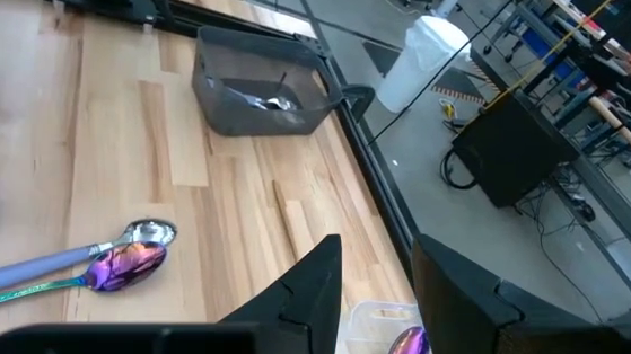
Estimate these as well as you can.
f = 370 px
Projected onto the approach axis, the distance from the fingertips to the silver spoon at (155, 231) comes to 9.2 inches.
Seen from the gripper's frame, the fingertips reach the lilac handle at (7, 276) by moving 11.0 inches to the left, 4.5 inches down and 5.8 inches forward.
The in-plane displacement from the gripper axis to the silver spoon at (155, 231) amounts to 8.1 inches to the left and 4.7 inches down.
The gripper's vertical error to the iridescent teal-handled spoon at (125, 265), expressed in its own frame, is 4.8 inches down.
